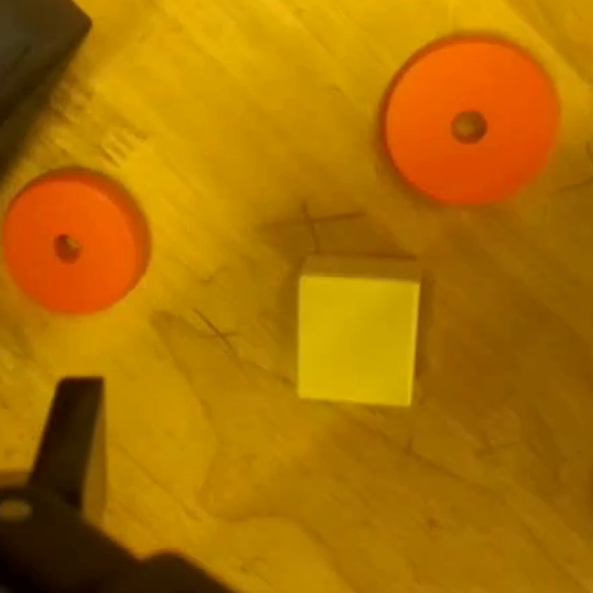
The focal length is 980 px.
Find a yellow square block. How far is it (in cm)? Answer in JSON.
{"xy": [359, 295], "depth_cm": 22.5}
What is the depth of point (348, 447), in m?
0.258
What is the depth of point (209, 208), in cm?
24.2
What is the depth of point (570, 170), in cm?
21.9
